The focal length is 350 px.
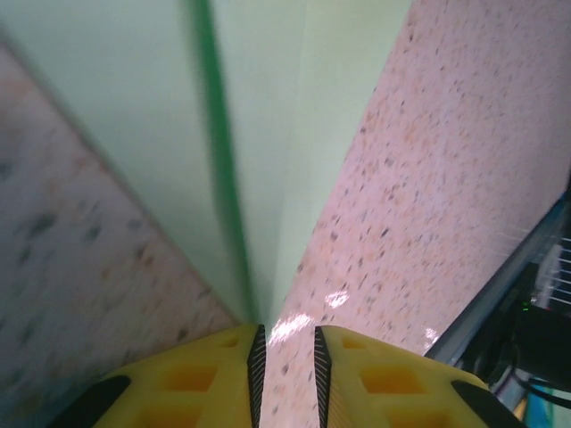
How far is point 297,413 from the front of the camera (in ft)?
0.406

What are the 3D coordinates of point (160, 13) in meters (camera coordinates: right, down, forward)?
(-0.023, -0.036, 0.062)

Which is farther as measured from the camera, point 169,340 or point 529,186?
point 529,186

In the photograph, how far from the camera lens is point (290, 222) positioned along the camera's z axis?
0.097 m

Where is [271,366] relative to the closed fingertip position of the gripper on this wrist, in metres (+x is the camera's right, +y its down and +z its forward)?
(-0.006, 0.013, 0.015)

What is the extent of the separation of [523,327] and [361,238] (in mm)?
284

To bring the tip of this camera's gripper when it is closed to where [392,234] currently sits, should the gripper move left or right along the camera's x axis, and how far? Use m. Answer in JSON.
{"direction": "right", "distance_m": 0.043}

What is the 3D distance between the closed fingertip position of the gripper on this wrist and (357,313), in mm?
53

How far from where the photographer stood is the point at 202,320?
85mm

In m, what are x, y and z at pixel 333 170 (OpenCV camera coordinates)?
(0.015, -0.013, 0.107)

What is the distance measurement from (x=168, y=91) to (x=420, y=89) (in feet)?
0.348

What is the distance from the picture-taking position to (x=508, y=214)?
0.281 meters

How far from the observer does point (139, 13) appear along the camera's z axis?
60 mm

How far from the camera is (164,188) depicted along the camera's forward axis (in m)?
0.070

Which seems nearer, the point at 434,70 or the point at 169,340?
the point at 169,340

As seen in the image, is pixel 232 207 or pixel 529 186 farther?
pixel 529 186

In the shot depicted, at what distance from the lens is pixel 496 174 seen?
0.760ft

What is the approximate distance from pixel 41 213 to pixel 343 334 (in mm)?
65

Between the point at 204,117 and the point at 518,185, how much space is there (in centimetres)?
29.7

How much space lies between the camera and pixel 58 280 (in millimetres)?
61

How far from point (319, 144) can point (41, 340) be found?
0.252 feet

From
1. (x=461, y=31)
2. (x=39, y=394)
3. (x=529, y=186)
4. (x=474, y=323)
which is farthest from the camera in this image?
(x=529, y=186)

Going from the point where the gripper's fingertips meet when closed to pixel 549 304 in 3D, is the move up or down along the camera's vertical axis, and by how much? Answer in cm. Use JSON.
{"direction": "down", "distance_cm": 11.6}

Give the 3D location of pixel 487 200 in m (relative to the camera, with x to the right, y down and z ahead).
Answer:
(0.135, -0.009, 0.229)

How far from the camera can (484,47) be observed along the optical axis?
172 mm

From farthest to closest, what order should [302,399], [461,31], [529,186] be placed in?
[529,186], [461,31], [302,399]

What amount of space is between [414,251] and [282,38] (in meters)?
0.120
